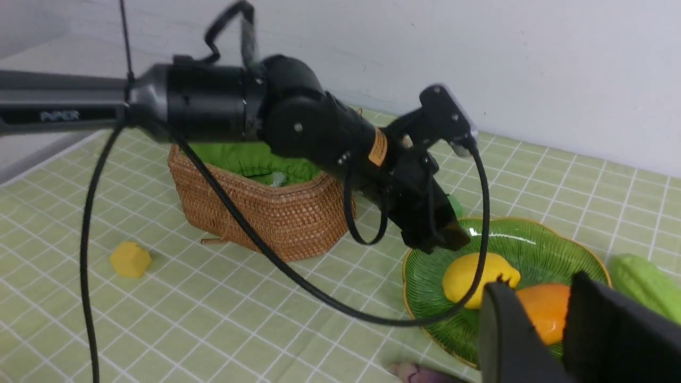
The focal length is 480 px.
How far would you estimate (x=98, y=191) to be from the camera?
2.847 feet

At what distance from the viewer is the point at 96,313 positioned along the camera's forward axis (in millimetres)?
641

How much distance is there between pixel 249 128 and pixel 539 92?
597 millimetres

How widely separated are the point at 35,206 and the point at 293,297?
530 mm

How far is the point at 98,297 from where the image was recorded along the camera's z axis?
66.4 centimetres

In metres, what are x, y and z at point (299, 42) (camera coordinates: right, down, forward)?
(-0.108, -0.330, 1.014)

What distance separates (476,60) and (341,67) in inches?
11.46

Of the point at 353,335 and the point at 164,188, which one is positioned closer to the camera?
the point at 353,335

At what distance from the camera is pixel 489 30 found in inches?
30.66

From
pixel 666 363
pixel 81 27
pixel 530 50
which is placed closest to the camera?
pixel 666 363

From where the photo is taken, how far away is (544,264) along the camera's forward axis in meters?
0.637

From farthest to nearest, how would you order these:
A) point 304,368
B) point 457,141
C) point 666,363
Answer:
point 304,368
point 457,141
point 666,363

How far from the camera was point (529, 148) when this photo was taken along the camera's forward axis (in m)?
0.880

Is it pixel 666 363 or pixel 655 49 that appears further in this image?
pixel 655 49

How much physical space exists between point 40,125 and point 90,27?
1232 millimetres

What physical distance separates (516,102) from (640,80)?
0.615ft

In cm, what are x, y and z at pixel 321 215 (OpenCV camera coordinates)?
(-3.9, 2.1, 64.8)

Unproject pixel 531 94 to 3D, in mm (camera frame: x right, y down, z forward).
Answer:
(301, -175, 807)

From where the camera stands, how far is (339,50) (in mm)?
969

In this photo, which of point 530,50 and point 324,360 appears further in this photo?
point 530,50

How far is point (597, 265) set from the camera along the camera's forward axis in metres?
0.598

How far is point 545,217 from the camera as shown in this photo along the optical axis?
73.0cm

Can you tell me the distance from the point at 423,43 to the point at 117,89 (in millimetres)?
631
